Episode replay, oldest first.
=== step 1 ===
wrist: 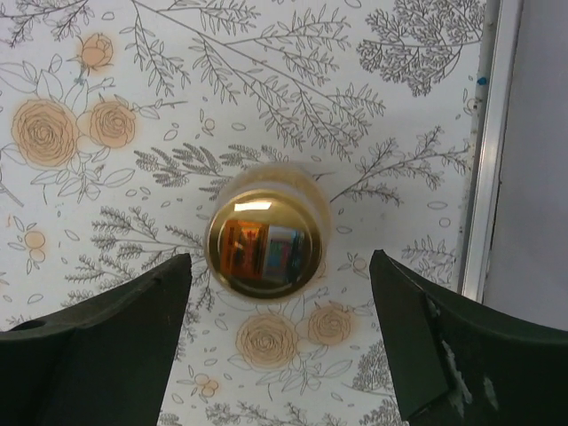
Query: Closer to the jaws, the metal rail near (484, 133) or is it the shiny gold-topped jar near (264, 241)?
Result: I'd say the shiny gold-topped jar.
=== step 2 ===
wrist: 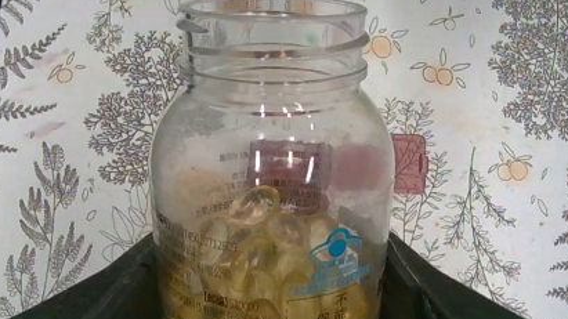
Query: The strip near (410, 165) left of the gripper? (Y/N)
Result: N.
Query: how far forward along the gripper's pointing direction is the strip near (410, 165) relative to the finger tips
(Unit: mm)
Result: That'd be 74 mm.
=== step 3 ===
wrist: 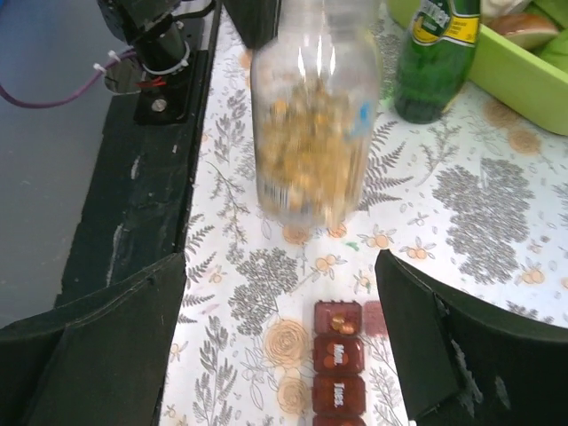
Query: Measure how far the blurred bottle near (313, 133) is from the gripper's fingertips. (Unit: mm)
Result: It's 56 mm.
